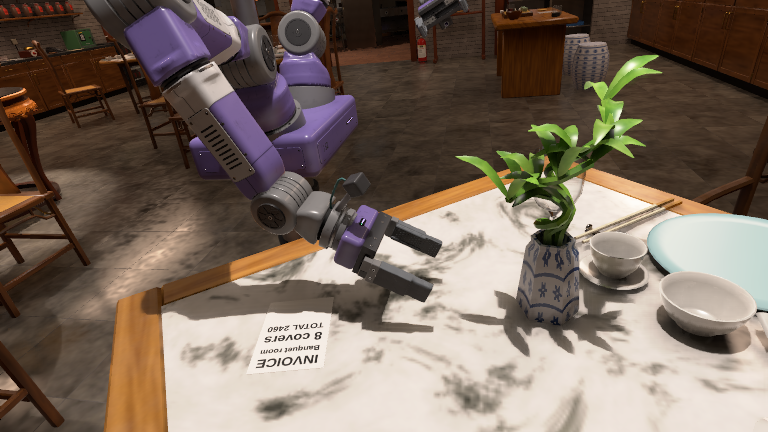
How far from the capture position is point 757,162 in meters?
1.006

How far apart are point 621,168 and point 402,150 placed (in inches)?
62.33

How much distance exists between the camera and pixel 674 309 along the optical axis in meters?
0.502

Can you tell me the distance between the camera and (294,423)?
1.529 feet

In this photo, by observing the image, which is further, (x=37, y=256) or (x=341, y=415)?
(x=37, y=256)

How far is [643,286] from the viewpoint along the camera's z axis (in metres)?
0.600

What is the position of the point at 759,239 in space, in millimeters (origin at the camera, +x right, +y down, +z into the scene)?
(580, 36, 650)

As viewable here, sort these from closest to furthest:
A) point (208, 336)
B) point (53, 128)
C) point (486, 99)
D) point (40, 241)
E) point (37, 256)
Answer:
1. point (208, 336)
2. point (37, 256)
3. point (40, 241)
4. point (486, 99)
5. point (53, 128)

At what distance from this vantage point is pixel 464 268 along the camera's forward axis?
0.684m

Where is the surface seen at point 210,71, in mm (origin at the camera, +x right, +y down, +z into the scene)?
(-209, -174, 508)

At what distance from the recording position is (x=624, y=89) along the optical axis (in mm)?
4370

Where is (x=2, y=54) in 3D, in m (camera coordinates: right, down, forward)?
(-5.882, -2.490, 6.483)

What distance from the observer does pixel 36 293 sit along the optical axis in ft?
7.038

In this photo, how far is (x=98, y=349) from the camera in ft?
5.649

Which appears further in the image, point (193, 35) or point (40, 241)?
point (40, 241)

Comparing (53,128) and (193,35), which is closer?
(193,35)

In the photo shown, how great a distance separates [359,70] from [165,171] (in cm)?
454.5

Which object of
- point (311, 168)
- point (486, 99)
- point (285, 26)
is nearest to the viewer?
point (311, 168)

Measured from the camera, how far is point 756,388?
17.44 inches

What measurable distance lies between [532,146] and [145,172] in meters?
3.254

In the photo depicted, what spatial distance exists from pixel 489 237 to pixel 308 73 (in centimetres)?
64.7

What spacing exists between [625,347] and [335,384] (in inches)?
13.91

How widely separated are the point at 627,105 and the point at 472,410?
165.96 inches
